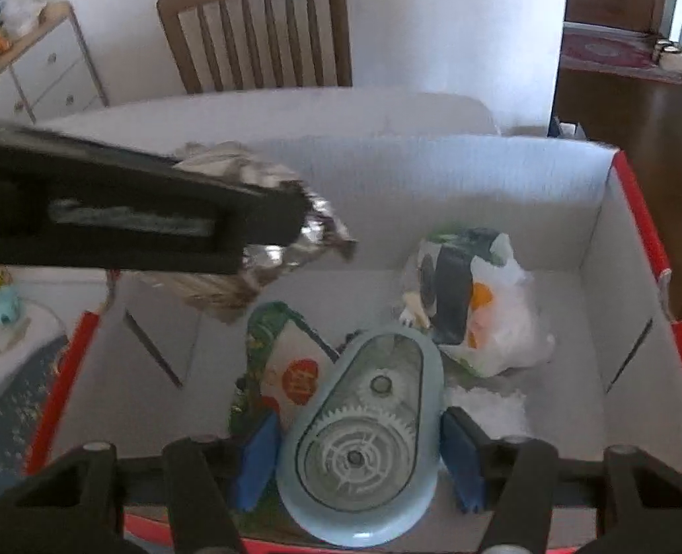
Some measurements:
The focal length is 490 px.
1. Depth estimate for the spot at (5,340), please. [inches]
14.0in
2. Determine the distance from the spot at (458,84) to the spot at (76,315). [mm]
1135mm
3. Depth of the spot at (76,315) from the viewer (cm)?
36.3cm
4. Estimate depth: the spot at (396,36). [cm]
112.9cm
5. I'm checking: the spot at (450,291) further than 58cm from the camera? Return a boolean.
false
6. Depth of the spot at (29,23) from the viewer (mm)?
999mm
